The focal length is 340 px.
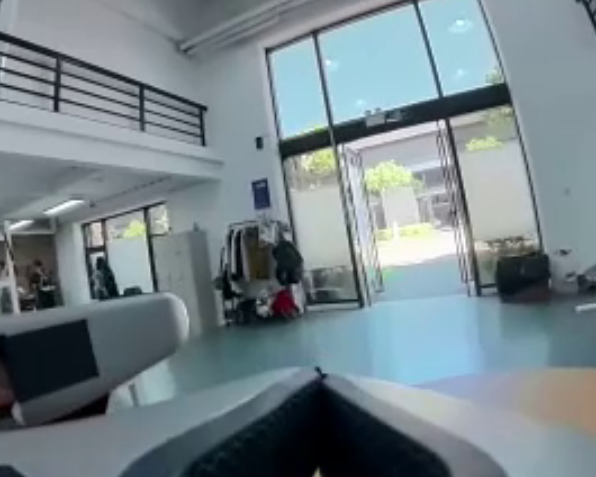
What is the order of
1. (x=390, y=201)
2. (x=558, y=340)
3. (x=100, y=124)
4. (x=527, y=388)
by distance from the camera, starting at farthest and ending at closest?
(x=390, y=201), (x=100, y=124), (x=558, y=340), (x=527, y=388)

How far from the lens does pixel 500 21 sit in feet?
10.607

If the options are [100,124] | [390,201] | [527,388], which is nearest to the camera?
[527,388]

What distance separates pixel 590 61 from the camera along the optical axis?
2.769 m

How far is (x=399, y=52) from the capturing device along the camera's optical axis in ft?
13.251

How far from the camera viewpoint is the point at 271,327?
439.6 centimetres

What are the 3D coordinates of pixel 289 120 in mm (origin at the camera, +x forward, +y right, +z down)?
(4832, -150, -1757)

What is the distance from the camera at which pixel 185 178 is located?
488.1cm

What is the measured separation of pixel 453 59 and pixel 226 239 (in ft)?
12.970

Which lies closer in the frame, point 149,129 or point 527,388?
point 527,388

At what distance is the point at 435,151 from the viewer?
4098 millimetres

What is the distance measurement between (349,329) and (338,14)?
4263mm

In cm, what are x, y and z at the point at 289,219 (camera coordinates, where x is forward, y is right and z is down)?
(482.8, -13.3, -27.2)

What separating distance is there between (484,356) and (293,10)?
16.358ft

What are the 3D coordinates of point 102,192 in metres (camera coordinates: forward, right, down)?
(5.314, -3.325, -0.732)

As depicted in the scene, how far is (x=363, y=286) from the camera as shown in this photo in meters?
4.581

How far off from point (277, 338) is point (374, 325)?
3.704ft

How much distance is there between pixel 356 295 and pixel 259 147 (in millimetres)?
2549

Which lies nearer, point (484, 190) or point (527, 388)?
point (527, 388)

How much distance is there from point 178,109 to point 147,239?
250.8 centimetres

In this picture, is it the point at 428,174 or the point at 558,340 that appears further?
the point at 428,174

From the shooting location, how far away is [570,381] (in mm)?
573

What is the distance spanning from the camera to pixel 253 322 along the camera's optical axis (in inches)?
187.14
